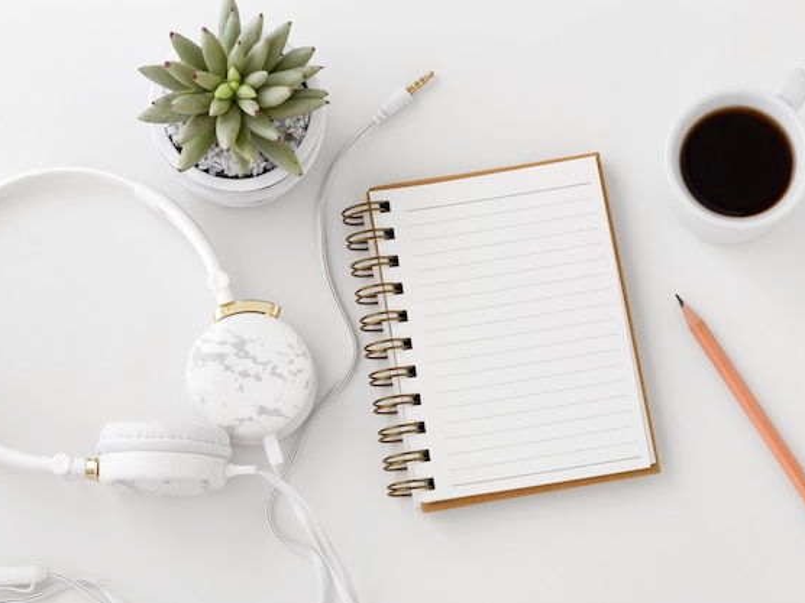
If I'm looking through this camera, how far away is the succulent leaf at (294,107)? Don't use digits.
Twenty-three inches.

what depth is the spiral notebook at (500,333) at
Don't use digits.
Twenty-five inches.

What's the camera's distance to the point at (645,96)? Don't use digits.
Twenty-six inches.

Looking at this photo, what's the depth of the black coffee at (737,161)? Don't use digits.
Twenty-five inches.

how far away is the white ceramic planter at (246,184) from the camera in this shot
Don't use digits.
Twenty-four inches.

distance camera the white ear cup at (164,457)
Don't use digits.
Twenty-three inches.

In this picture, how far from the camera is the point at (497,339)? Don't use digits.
Twenty-five inches.

